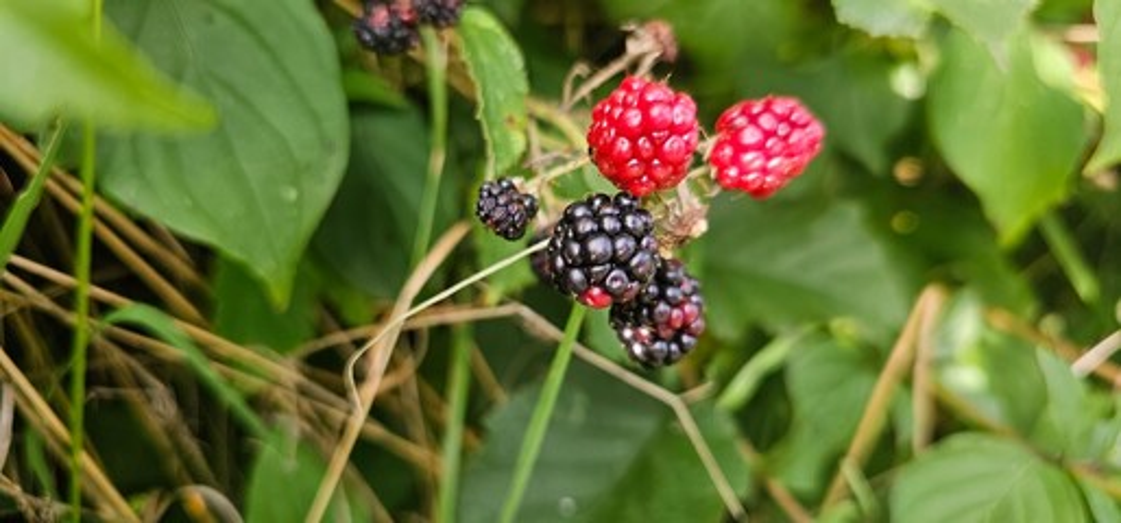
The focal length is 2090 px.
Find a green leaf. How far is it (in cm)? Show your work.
Location: (1006, 131)
Opposite edges: (958, 31), (1041, 214)
Span in the image = sqrt((1041 - 958)^2 + (214 - 31)^2) = 201 px
Actual span ≈ 3.7 cm
Depth = focal length * actual span / span in the image = 2090 * 3.7 / 201 = 38.5 cm
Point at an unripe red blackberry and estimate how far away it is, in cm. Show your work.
Location: (644, 136)
Opposite edges: (635, 195), (651, 81)
Span in the image = sqrt((651 - 635)^2 + (195 - 81)^2) = 115 px
Actual span ≈ 1.6 cm
Depth = focal length * actual span / span in the image = 2090 * 1.6 / 115 = 29.1 cm
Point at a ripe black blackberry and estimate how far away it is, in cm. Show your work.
Location: (603, 249)
Opposite edges: (572, 295), (637, 199)
Span in the image = sqrt((637 - 572)^2 + (295 - 199)^2) = 116 px
Actual span ≈ 1.6 cm
Depth = focal length * actual span / span in the image = 2090 * 1.6 / 116 = 28.8 cm
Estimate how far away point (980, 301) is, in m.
0.45
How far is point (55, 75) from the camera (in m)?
0.19
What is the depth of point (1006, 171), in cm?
38.3
